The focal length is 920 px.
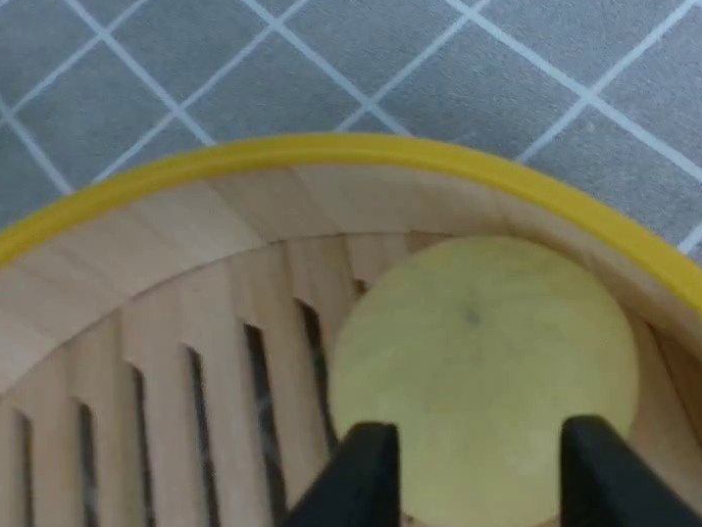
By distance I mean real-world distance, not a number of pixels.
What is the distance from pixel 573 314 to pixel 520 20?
0.13m

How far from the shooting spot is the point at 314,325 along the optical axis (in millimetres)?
207

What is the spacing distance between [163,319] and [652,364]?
108mm

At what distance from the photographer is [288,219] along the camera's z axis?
0.20 meters

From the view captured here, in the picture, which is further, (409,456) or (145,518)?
(145,518)

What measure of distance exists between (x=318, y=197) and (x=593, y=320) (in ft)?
0.21

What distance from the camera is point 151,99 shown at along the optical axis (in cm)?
29.6

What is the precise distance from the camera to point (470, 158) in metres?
0.17

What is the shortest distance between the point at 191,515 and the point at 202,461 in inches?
0.46

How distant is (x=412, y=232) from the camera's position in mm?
196

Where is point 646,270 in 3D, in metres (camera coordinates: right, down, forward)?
(0.049, 0.001, 0.149)

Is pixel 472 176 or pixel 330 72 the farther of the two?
pixel 330 72

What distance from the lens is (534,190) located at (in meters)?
0.16

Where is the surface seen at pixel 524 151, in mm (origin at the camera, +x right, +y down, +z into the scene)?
(46, -29, 239)

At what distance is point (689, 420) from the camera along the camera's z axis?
0.16 metres

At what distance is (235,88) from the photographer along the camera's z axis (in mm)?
286

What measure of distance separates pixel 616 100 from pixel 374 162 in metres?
0.09

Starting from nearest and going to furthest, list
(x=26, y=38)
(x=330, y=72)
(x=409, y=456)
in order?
(x=409, y=456) < (x=330, y=72) < (x=26, y=38)

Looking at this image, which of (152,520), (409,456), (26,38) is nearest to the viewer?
(409,456)

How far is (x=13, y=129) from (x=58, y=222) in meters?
0.14

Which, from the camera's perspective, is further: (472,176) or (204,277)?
(204,277)

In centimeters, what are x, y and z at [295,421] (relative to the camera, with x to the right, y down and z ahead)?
(-1.1, 3.3, 19.5)

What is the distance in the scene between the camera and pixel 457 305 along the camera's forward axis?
0.531 feet
